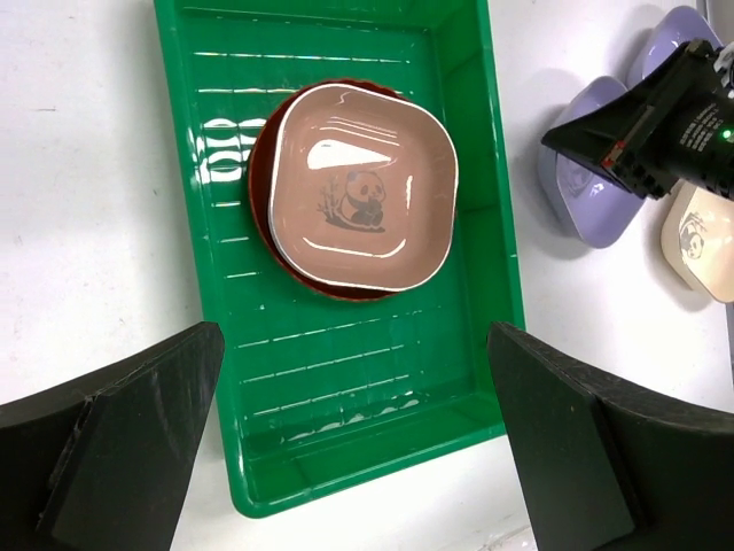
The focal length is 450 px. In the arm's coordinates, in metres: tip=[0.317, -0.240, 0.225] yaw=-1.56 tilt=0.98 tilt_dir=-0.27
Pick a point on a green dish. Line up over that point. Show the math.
Green dish: pixel (340, 395)
Where the gripper would land: (257, 313)
Error right in the image ≈ 0.067 m
Error up in the image ≈ -0.068 m
Image right, in the arm's axes = (cos(yaw), sin(yaw)) = (cos(-1.56), sin(-1.56)) = (0.011, -1.000)
Image up, in the arm's axes = (-sin(yaw), cos(yaw)) = (1.000, 0.011)
Move = error right × image right + error up × image up = 0.067 × (0.011, -1.000) + (-0.068) × (1.000, 0.011) = (-0.067, -0.068) m
Goal = tip + move = (0.317, -0.240) + (-0.067, -0.068) = (0.250, -0.308) m
Length of the move = √((-0.067)² + (-0.068)²) = 0.095 m
Lined up to begin with (within 0.02 m)? 0.095 ≥ 0.02, so no
